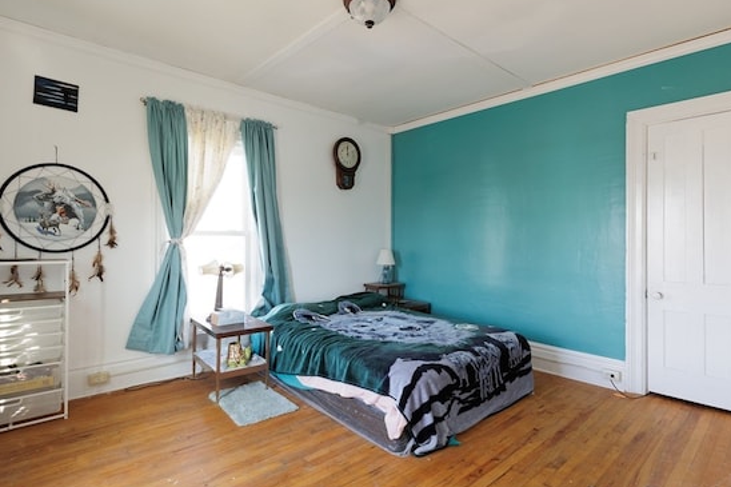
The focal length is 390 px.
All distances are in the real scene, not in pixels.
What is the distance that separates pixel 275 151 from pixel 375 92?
47.3 inches

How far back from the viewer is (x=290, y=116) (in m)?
4.18

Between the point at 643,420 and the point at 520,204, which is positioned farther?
the point at 520,204

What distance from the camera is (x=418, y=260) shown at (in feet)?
16.0

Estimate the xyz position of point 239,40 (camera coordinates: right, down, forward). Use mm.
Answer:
(-954, -1533, 2871)

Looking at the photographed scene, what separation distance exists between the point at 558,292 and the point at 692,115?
1.71m

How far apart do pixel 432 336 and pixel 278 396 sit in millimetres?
1297

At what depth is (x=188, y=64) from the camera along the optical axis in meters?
3.27

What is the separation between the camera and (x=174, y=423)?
2600mm

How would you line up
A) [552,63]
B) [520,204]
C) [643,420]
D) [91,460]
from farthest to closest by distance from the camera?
[520,204] > [552,63] > [643,420] > [91,460]

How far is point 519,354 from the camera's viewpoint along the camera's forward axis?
10.0ft

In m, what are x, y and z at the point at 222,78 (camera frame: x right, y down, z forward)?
(-1.34, -1.55, 3.56)

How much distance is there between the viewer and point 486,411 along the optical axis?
275 centimetres

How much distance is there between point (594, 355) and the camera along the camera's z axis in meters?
3.43

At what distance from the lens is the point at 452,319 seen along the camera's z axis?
4000 mm

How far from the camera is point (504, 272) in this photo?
13.3ft

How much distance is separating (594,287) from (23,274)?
4.48 metres

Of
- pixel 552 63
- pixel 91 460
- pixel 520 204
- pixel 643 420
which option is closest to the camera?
pixel 91 460

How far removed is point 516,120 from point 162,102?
3.32m

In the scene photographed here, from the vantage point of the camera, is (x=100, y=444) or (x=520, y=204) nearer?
(x=100, y=444)

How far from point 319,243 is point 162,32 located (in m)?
2.50

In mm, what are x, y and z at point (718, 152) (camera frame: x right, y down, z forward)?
(2540, -658, 2882)

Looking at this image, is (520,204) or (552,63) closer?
(552,63)
